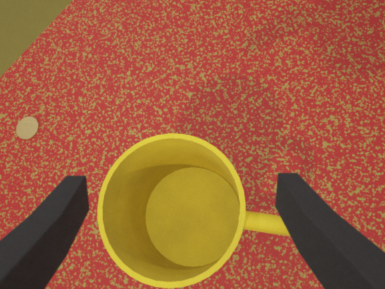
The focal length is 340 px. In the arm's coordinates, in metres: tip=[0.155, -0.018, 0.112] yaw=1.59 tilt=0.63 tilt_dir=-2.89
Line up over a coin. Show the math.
Coin: pixel (27, 128)
Going straight down, the gripper lands at: (217, 217)
Error right in the image: about -0.182 m
Error up in the image: about 0.090 m
Image right, in the arm's axes = (cos(yaw), sin(yaw)) = (cos(1.59), sin(1.59)) = (-0.019, 1.000)
Image up, in the arm's axes = (-sin(yaw), cos(yaw)) = (-1.000, -0.019)
Move = error right * image right + error up * image up = -0.182 * (-0.019, 1.000) + 0.090 * (-1.000, -0.019) = (-0.087, -0.184) m
Goal = tip + move = (0.155, -0.018) + (-0.087, -0.184) = (0.068, -0.202) m
Length of the move = sqrt((-0.087)^2 + (-0.184)^2) = 0.204 m
Already lined up (within 0.02 m)? 0.204 >= 0.02, so no
